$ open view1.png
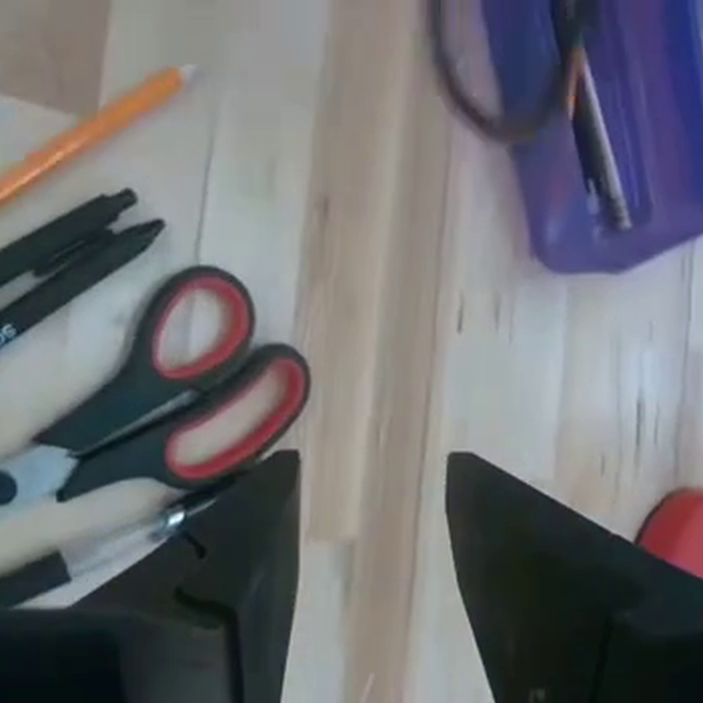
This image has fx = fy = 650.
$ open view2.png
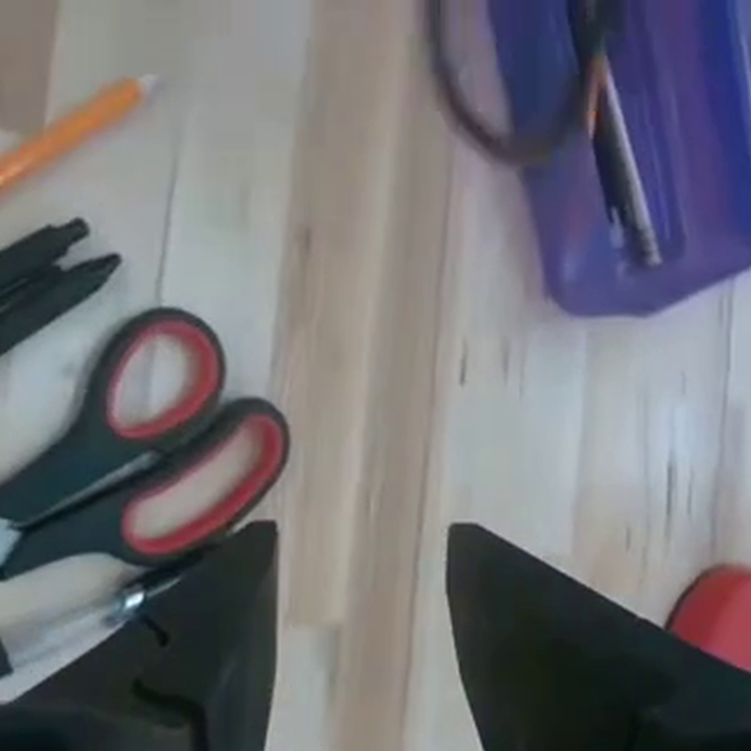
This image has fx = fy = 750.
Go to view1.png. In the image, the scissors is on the left.
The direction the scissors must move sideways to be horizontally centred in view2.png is right.
